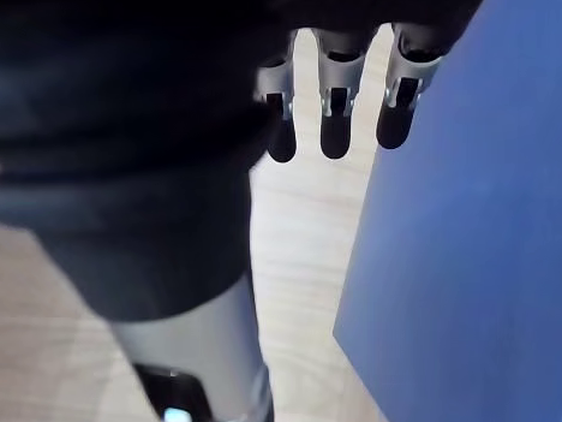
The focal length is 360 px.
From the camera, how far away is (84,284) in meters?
0.062

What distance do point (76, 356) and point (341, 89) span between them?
13.49 inches

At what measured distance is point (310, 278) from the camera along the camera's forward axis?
0.379 metres

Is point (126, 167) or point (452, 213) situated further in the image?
point (452, 213)

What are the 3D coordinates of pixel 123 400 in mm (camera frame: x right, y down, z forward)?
(-151, 181, 340)

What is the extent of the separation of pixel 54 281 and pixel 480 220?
1.187ft

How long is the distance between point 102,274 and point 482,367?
0.474 feet

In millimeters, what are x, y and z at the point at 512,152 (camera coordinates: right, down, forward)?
(100, -25, 155)

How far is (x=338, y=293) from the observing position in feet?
1.239

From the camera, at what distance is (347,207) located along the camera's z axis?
393 mm

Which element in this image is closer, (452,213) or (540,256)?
(540,256)

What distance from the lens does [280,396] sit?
35.7 cm

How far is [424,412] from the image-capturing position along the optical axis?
0.169 meters

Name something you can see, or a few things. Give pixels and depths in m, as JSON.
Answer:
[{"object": "blue folder", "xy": [497, 235], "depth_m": 0.151}]

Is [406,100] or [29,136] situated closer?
[29,136]

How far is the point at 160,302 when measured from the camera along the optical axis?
6.2 cm

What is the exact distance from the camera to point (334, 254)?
384 mm

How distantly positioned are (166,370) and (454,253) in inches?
6.16
